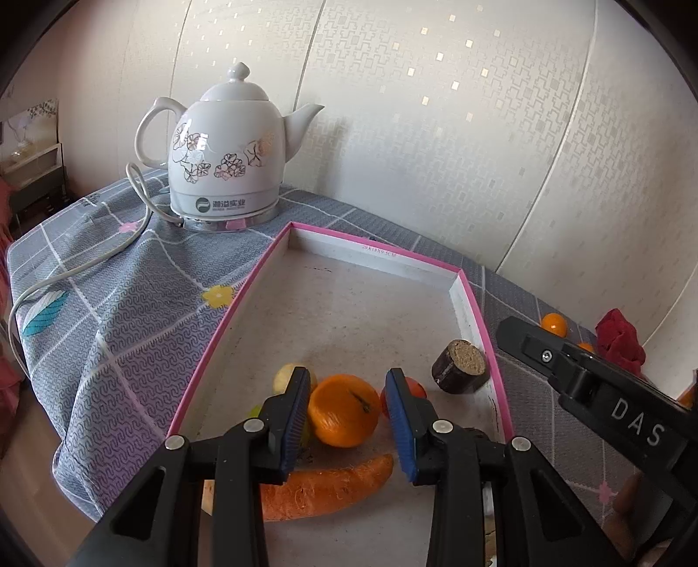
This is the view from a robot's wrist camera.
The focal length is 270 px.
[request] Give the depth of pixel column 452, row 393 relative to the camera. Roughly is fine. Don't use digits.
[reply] Eighteen centimetres
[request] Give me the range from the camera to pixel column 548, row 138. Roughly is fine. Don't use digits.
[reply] Twenty-three centimetres
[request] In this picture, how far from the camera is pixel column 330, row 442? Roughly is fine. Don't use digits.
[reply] Twelve centimetres
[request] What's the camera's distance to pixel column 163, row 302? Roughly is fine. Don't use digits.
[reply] Seventeen centimetres
